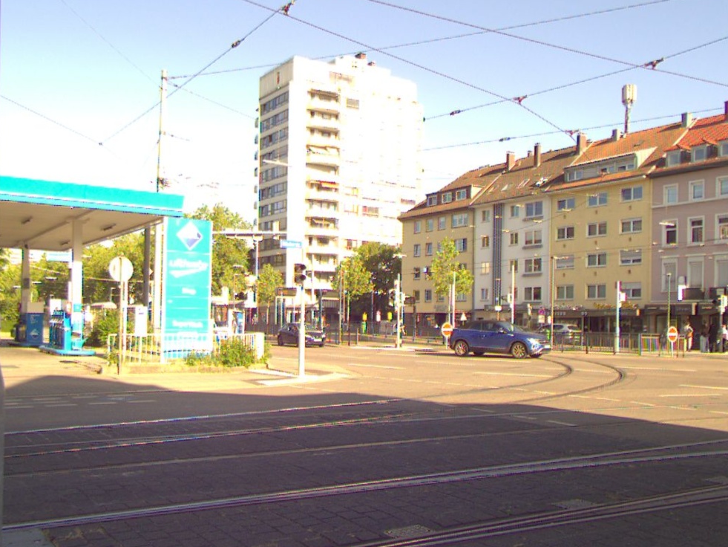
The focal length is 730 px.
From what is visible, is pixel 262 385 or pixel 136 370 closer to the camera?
pixel 262 385

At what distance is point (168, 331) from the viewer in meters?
19.1

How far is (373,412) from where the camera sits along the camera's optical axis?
10.2m

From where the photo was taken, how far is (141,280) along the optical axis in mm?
33049

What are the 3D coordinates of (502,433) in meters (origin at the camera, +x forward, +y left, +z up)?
(8.74, -1.60, -1.82)

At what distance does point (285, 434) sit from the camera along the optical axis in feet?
26.8

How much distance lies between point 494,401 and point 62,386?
8423mm

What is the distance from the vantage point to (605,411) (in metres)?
11.4

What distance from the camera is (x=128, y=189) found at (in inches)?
900

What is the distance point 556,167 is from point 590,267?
1174 centimetres

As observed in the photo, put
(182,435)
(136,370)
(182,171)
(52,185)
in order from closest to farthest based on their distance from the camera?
(182,435), (136,370), (52,185), (182,171)

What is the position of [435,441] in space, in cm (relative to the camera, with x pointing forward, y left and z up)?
(801, -76, -175)

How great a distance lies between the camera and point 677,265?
211 feet

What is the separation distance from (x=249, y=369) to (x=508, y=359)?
35.2ft

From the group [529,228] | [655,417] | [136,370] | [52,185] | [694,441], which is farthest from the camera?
[529,228]

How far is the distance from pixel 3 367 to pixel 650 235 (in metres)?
59.9

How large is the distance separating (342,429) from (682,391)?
877cm

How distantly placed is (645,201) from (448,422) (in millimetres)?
62491

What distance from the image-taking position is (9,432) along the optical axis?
776 centimetres

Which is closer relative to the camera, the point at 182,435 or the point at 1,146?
the point at 1,146

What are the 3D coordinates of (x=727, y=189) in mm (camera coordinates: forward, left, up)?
(61383, -28309, 6168)

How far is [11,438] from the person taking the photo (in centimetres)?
745

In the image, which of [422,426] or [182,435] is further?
[422,426]
